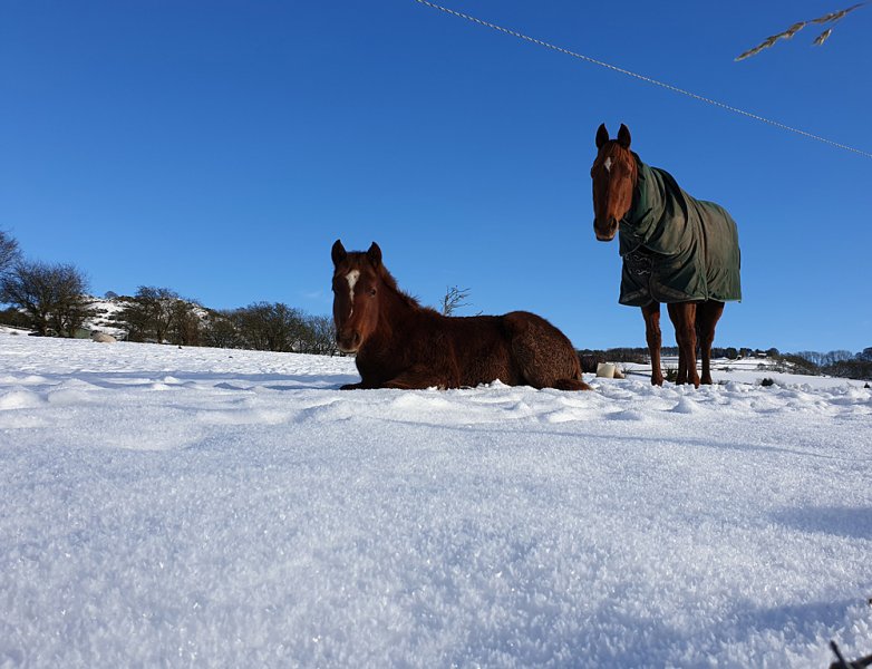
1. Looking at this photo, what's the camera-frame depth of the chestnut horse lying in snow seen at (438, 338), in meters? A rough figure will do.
about 4.24 m
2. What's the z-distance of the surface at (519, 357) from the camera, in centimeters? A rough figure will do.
about 444 cm
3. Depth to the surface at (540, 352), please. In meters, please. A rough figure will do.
about 4.45 m
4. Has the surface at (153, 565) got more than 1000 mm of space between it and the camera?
yes
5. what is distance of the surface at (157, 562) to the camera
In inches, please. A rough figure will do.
about 60 in
